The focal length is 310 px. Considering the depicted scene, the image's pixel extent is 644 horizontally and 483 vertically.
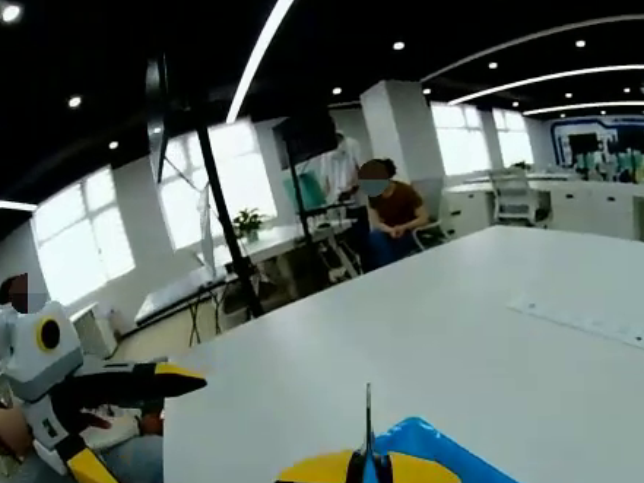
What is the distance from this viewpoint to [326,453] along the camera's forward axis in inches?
10.06

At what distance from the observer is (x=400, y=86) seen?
11.639ft

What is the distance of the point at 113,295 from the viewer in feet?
11.695

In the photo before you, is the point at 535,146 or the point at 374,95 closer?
the point at 374,95

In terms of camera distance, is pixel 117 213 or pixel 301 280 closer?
pixel 301 280

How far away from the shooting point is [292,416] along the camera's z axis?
1.074 feet

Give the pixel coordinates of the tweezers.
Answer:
(367, 425)

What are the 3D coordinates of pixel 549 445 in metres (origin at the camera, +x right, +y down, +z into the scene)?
(0.197, 0.171, 0.169)

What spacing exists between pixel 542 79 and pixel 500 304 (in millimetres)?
5022

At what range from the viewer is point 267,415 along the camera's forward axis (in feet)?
1.121

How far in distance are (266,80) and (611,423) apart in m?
4.086

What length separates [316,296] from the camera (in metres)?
0.752

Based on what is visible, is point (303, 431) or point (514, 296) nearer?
point (303, 431)

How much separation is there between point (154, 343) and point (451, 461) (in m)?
3.646

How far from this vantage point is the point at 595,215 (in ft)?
5.500

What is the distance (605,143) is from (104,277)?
7.872 metres

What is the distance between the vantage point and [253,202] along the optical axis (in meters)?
4.282

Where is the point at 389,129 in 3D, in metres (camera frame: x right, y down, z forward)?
(0.785, -1.441, 3.646)
